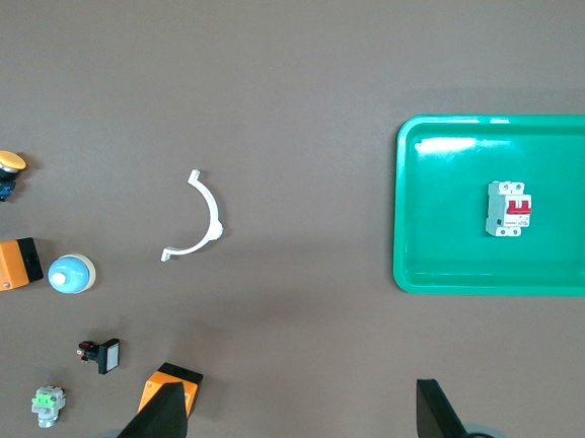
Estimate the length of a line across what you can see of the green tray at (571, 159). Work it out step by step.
Real size ≈ 26.4 cm
Opposite edges: (511, 294), (513, 116)
Apparent size = sqrt((513 - 511)^2 + (294 - 116)^2) = 178 px
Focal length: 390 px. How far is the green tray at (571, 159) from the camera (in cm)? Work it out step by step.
Depth = focal length * real size / apparent size = 390 * 26.4 / 178 = 57.8 cm
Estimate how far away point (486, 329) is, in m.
0.637
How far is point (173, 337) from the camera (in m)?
0.660
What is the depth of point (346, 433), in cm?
67.9
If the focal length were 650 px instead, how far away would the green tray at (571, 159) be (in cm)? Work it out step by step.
Depth = focal length * real size / apparent size = 650 * 26.4 / 178 = 96.4 cm
